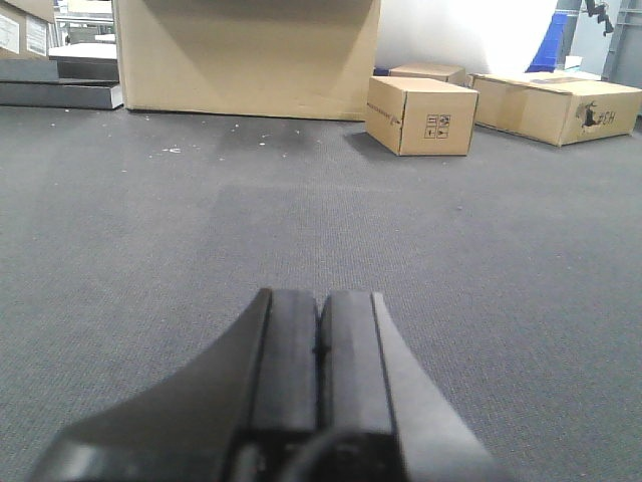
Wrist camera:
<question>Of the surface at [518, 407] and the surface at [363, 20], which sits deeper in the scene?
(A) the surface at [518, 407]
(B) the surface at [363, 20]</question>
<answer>(B) the surface at [363, 20]</answer>
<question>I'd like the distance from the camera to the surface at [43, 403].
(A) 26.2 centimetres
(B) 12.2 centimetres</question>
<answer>(A) 26.2 centimetres</answer>
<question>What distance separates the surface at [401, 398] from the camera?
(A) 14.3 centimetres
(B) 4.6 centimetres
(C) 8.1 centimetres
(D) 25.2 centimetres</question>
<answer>(C) 8.1 centimetres</answer>
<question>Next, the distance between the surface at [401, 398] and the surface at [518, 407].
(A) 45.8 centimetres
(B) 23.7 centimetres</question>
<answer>(B) 23.7 centimetres</answer>
